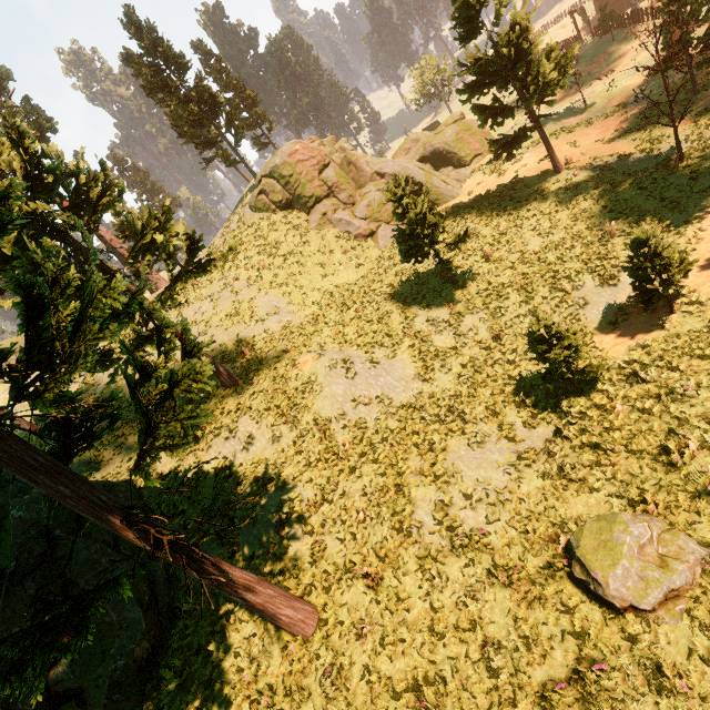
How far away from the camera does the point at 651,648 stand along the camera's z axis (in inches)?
237

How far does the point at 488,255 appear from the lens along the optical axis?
62.8 ft

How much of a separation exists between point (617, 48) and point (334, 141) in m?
31.7

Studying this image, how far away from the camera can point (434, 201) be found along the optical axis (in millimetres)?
31188

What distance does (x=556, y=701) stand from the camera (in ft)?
20.0

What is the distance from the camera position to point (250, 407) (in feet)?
55.5

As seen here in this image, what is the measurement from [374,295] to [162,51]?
29.7m

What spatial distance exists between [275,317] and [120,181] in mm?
12369

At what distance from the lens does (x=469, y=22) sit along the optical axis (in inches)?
727

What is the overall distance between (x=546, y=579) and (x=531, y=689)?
198 cm

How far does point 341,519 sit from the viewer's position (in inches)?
430

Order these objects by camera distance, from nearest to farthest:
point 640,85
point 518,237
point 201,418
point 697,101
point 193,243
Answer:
point 201,418, point 193,243, point 518,237, point 697,101, point 640,85

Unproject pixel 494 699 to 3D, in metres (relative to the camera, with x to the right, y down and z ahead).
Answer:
(2.58, 6.39, 6.59)

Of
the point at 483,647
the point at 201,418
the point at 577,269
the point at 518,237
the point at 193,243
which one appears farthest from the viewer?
the point at 518,237

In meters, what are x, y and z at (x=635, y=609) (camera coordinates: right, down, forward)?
(5.13, 4.66, 6.50)

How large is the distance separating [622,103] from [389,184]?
24.7 m

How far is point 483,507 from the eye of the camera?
9.71m

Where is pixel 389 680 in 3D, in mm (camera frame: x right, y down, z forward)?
(740, 6897, 7520)

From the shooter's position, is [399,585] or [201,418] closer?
[201,418]

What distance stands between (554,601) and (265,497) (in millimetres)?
8966

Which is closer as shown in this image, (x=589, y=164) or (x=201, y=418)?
(x=201, y=418)

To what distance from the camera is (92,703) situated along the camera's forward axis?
8516 mm

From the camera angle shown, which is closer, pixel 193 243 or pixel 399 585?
pixel 399 585
